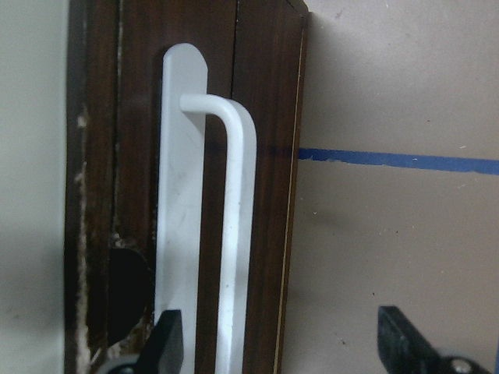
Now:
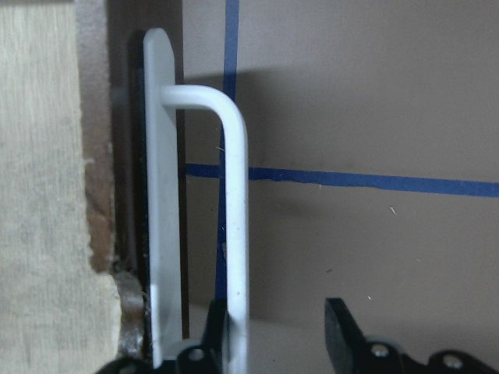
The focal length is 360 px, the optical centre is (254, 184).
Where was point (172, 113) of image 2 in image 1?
moved
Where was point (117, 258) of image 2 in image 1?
moved
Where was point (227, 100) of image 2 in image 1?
moved
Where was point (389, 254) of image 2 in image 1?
out of view
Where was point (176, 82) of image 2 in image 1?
moved
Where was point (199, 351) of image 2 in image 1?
on the gripper
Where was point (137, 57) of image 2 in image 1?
moved
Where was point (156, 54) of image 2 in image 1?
moved
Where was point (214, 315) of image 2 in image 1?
on the gripper
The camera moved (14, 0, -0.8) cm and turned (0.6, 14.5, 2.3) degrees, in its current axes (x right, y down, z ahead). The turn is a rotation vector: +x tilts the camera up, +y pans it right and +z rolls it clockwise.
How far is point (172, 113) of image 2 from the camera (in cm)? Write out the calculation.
Same point in image 1: it moved, so can't triangulate
Depth by eye ≈ 14.2 cm
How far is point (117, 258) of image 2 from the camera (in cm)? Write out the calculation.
Same point in image 1: it moved, so can't triangulate
Depth by eye ≈ 11.7 cm
